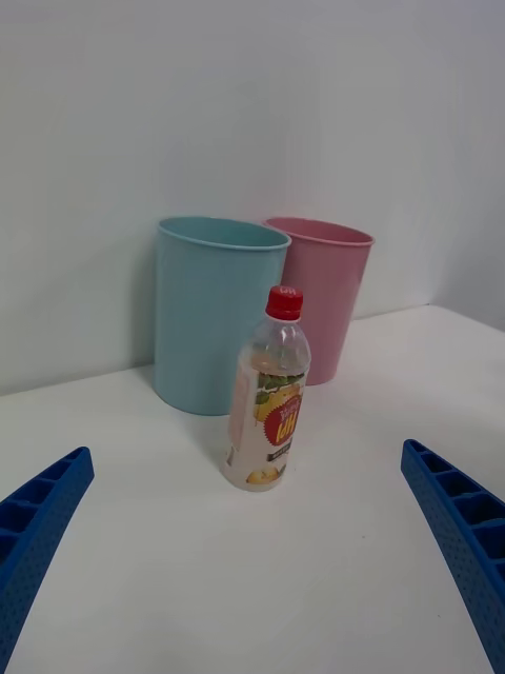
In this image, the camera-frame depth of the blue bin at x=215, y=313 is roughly 466 millimeters.
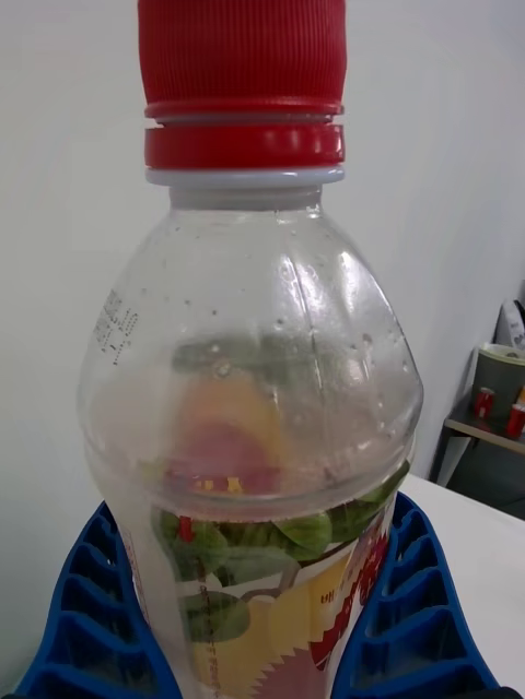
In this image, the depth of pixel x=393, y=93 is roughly 464 millimeters.
